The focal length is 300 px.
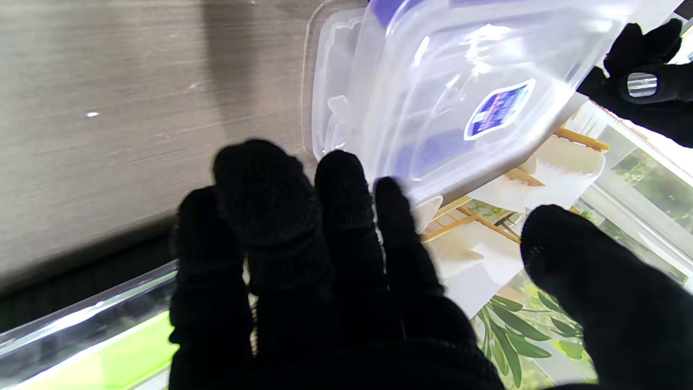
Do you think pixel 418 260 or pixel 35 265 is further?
pixel 35 265

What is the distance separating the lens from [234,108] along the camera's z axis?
0.553ft

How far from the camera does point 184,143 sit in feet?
0.55

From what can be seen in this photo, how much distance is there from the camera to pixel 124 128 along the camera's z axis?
0.14 m

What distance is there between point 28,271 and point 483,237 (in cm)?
66.3

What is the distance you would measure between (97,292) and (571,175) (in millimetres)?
1092

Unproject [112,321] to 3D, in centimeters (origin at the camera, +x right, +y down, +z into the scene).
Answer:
(-14.3, 7.7, 17.3)

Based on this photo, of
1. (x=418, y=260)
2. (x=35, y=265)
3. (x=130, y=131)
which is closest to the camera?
(x=418, y=260)

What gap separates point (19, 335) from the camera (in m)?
0.15

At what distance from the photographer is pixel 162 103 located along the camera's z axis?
0.468 feet

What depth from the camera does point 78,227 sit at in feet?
0.55

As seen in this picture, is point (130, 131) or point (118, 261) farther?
point (118, 261)

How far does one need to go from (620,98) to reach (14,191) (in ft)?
1.15

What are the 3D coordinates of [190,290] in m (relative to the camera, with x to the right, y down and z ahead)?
(-0.044, 0.026, 0.079)

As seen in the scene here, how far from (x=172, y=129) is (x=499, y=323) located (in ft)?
1.79

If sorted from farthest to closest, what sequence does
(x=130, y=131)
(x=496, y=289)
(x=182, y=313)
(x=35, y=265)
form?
1. (x=496, y=289)
2. (x=35, y=265)
3. (x=130, y=131)
4. (x=182, y=313)

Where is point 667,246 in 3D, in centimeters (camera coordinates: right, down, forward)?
(84.5, 14.7, 77.8)

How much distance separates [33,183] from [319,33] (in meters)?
0.16

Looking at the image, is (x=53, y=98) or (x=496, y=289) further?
(x=496, y=289)

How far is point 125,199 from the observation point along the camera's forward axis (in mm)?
173

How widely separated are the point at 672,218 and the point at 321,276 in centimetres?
118.8

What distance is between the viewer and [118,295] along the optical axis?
0.568 feet

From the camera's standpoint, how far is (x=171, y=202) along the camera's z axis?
0.20m
